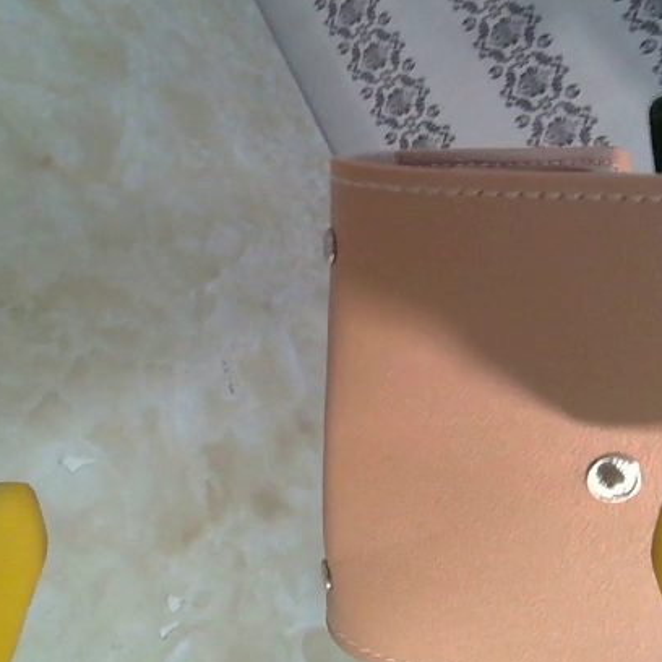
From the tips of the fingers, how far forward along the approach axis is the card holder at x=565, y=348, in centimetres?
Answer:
2.2 centimetres or so.
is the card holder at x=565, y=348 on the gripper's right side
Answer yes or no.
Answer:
Yes.
